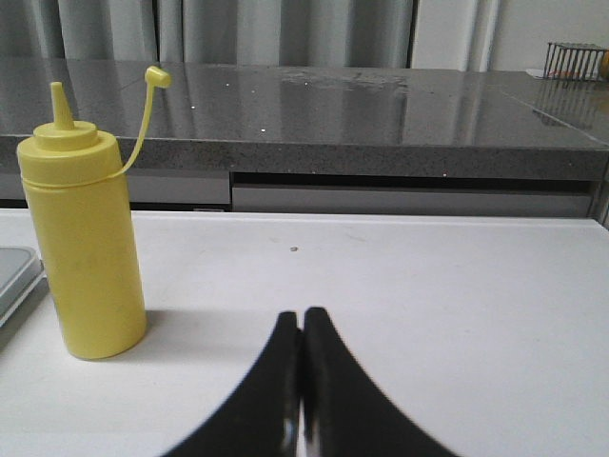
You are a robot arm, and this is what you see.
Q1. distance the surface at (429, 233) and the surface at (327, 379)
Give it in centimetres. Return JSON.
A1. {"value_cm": 49.9}

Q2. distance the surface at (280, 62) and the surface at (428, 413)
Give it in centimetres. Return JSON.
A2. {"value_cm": 95.2}

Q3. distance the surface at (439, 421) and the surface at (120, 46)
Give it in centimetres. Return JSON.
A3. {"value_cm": 107.9}

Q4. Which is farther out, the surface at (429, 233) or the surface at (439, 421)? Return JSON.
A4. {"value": "surface at (429, 233)"}

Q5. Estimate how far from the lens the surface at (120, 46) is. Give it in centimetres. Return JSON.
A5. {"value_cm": 109.9}

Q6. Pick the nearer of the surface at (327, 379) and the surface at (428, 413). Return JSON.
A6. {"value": "surface at (327, 379)"}

